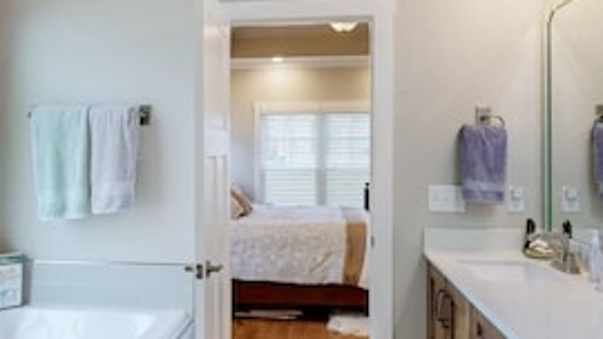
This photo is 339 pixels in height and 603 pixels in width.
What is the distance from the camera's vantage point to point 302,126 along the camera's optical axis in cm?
679

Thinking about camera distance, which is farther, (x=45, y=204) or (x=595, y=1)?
(x=45, y=204)

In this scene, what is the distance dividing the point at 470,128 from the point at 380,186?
1.59 ft

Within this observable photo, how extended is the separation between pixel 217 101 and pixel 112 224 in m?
0.93

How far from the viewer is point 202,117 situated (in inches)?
77.2

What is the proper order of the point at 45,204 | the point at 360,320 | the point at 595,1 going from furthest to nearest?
the point at 360,320
the point at 45,204
the point at 595,1

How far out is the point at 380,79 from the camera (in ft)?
8.55

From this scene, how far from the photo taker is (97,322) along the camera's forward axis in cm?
248

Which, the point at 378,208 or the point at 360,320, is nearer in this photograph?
the point at 378,208

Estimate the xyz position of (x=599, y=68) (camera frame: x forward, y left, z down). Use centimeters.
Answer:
(215, -111, -39)

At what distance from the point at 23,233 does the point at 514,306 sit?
2289mm

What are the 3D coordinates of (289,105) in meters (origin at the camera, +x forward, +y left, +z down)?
(6.75, 0.19, -0.80)

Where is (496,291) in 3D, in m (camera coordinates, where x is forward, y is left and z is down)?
(1.90, -0.64, 0.41)

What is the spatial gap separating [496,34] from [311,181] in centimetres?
434

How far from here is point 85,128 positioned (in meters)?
2.55

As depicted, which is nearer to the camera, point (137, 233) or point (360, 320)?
point (137, 233)

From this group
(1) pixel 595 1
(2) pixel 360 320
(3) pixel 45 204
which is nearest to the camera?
(1) pixel 595 1

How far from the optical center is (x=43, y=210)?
255 cm

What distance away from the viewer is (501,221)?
2.65 m

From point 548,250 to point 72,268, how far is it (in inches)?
88.3

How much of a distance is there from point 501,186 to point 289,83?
4.48 metres

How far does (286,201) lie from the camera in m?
6.80

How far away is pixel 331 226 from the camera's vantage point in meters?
4.32
